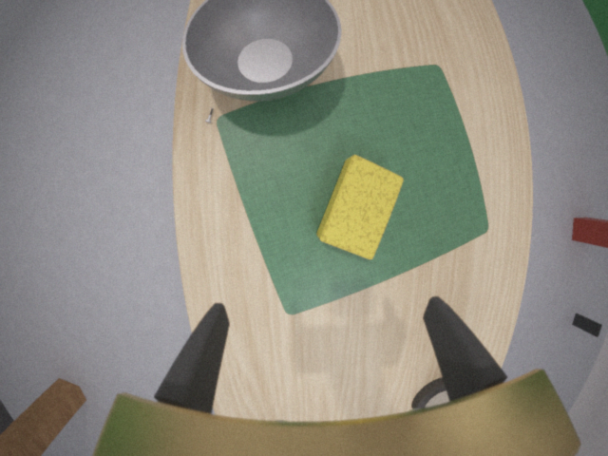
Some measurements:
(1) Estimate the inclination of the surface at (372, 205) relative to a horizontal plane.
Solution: 0°
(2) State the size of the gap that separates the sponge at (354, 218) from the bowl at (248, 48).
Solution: 8.3 centimeters
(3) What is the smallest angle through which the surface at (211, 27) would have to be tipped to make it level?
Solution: 64°
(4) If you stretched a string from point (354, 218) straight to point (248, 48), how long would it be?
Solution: 24.1 centimeters
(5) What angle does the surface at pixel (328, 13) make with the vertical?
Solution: 8°
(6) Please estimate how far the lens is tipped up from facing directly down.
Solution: 8°
